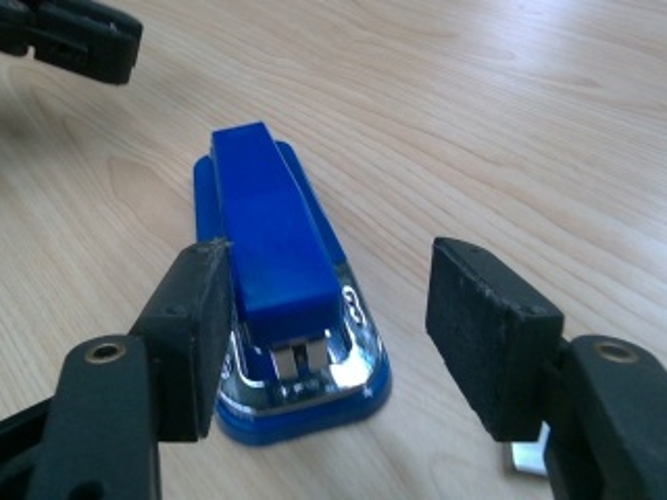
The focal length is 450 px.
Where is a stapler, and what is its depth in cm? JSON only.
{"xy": [307, 371], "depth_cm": 13.5}
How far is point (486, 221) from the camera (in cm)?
19.0
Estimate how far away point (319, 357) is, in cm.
12.2
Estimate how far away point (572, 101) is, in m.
0.24
